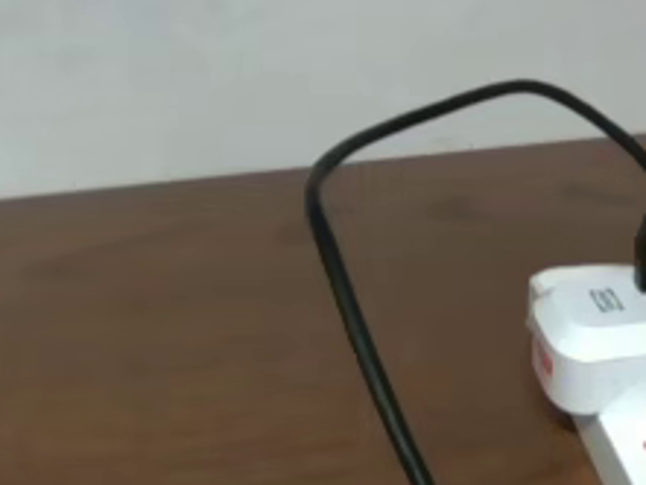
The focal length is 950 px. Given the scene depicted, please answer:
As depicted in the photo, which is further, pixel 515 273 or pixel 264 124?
pixel 264 124

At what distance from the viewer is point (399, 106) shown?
0.613 metres

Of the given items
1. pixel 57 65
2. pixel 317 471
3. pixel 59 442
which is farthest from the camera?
pixel 57 65

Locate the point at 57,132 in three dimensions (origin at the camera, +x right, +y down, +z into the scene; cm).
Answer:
(-16.7, -6.8, 61.0)

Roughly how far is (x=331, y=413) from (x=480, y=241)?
164 mm

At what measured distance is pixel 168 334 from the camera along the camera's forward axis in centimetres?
46.1

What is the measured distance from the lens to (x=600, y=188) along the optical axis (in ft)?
1.844

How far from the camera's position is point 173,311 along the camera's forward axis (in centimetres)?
48.1

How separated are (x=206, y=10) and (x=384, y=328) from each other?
0.243m

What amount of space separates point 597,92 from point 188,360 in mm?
333

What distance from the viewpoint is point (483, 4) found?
1.922ft

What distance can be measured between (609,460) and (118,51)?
394 mm

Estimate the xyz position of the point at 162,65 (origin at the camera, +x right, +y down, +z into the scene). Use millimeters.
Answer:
(-98, -107, 594)

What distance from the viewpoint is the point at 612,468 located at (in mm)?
328

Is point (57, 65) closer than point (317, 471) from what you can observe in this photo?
No

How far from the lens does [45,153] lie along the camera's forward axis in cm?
61.5

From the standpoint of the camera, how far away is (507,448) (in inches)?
14.32

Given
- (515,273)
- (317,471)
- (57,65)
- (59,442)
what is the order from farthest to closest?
(57,65) > (515,273) > (59,442) > (317,471)

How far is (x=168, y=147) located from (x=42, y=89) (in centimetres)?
8.3

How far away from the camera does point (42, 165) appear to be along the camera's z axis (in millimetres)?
620

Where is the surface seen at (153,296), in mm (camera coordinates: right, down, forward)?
(-88, 29, 498)

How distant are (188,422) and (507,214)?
0.235 meters
